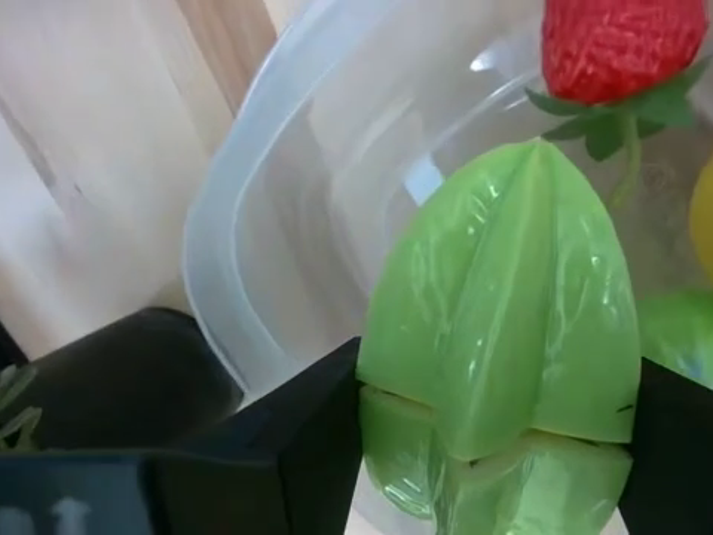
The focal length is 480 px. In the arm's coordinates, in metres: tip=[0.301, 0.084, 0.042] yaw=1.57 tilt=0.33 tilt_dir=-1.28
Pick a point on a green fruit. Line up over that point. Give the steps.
Green fruit: at (499, 369)
Where the gripper would land: (471, 356)
Gap right in the image ≈ 0.010 m
Gap up in the image ≈ 0.018 m (as if seen from straight overhead; perspective puts the point's pixel below the landing spot)
Image right, in the arm's axes = (cos(yaw), sin(yaw)) = (cos(1.57), sin(1.57)) = (0.001, 1.000)
Image up, in the arm's axes = (-sin(yaw), cos(yaw)) = (-1.000, 0.001)
Move = gap right * image right + gap up * image up = 0.010 * (0.001, 1.000) + 0.018 * (-1.000, 0.001) = (-0.018, 0.010) m
New position = tip + move = (0.301, 0.084) + (-0.018, 0.010) = (0.283, 0.094) m
Length of the move = sqrt((-0.018)^2 + 0.010^2) = 0.021 m
Lined up before the move (within 0.02 m)? 0.021 >= 0.02, so no
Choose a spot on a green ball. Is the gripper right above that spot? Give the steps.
Green ball: at (700, 339)
Where the gripper would land: (471, 356)
Gap right in the image ≈ 0.048 m
Gap up in the image ≈ 0.006 m
Image right, in the arm's axes = (cos(yaw), sin(yaw)) = (cos(1.57), sin(1.57)) = (0.001, 1.000)
Image up, in the arm's axes = (-sin(yaw), cos(yaw)) = (-1.000, 0.001)
Move = gap right * image right + gap up * image up = 0.048 * (0.001, 1.000) + 0.006 * (-1.000, 0.001) = (-0.006, 0.048) m
New position = tip + move = (0.301, 0.084) + (-0.006, 0.048) = (0.295, 0.132) m
Length of the move = sqrt((-0.006)^2 + 0.048^2) = 0.048 m
Lined up (within 0.02 m)? 0.048 >= 0.02, so no
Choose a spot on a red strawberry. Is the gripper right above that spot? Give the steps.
Red strawberry: at (621, 43)
Where the gripper would land: (471, 356)
Gap right in the image ≈ 0.023 m
Gap up in the image ≈ 0.064 m
Image right, in the arm's axes = (cos(yaw), sin(yaw)) = (cos(1.57), sin(1.57)) = (0.001, 1.000)
Image up, in the arm's axes = (-sin(yaw), cos(yaw)) = (-1.000, 0.001)
Move = gap right * image right + gap up * image up = 0.023 * (0.001, 1.000) + 0.064 * (-1.000, 0.001) = (-0.064, 0.023) m
New position = tip + move = (0.301, 0.084) + (-0.064, 0.023) = (0.237, 0.107) m
Length of the move = sqrt((-0.064)^2 + 0.023^2) = 0.068 m
Lined up (within 0.02 m)? 0.068 >= 0.02, so no
